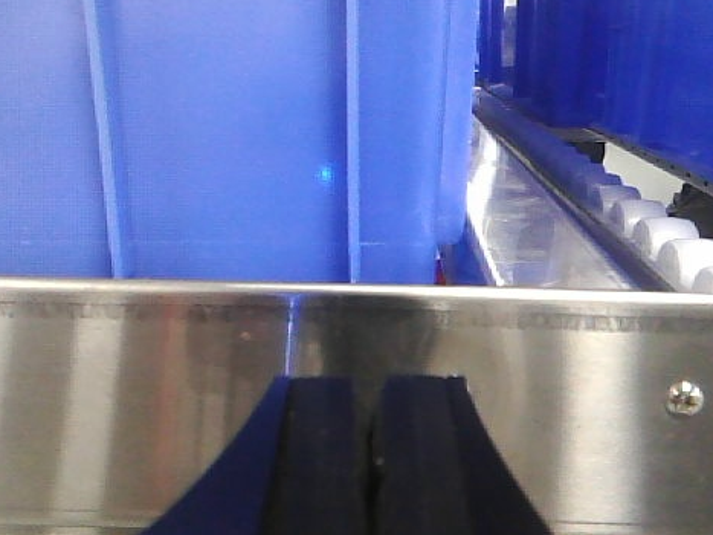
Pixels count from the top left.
Estimate the real-world distance between the spot at (405,440) and the spot at (229,492). Roughly is fine. Don't use digits. Two centimetres.
Verify: the spot at (405,440) has smaller depth from the camera than the spot at (26,301). True or false? True.
Which is closer to the camera if you compare the spot at (229,492) and the spot at (283,144)? The spot at (229,492).
